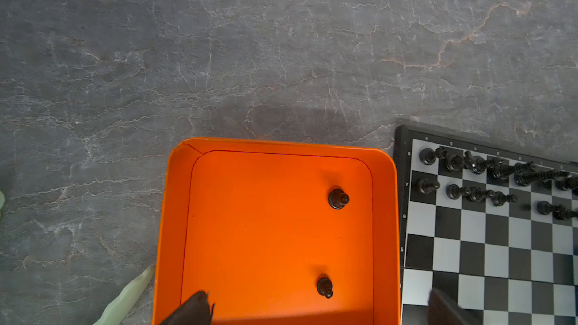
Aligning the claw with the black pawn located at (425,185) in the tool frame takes 111 millimetres to the right and 36 millimetres down.
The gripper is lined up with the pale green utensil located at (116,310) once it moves 151 millimetres to the left and 80 millimetres down.
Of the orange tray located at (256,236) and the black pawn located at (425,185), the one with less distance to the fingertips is the orange tray.
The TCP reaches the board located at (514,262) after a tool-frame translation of 222 millimetres to the right, 120 millimetres down and 128 millimetres forward.
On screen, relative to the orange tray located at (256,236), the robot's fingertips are lower.
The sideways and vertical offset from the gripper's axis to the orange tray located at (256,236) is 60 millimetres to the left and 70 millimetres down.
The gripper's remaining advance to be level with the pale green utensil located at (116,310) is 53 millimetres.
